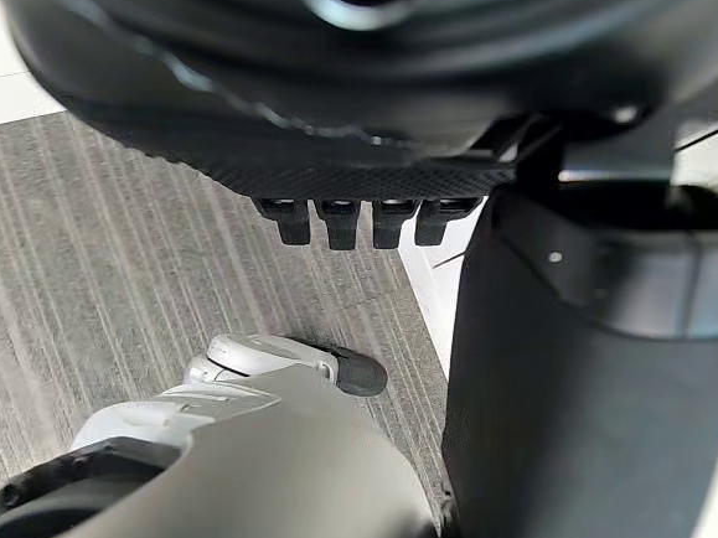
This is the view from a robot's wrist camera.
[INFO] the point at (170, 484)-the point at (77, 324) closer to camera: The point at (170, 484).
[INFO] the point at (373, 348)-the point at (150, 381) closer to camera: The point at (150, 381).
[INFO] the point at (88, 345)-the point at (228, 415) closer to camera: The point at (228, 415).
